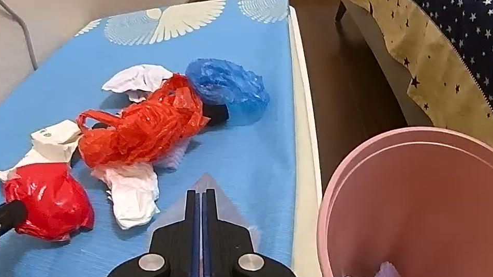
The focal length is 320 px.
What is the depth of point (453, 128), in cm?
34.6
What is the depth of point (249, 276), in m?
0.071
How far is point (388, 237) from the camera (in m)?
0.352
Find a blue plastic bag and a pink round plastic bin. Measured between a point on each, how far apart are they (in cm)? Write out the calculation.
Blue plastic bag: pixel (221, 81), depth ~ 32.3 cm
Pink round plastic bin: pixel (428, 200), depth ~ 30.0 cm
Offset in the image plane ~ 28.4 cm
Depth offset = 32.3 - 30.0 = 2.3 cm
Total distance = sqrt(offset in the image plane**2 + depth offset**2) = sqrt(28.4**2 + 2.3**2) = 28.5 cm
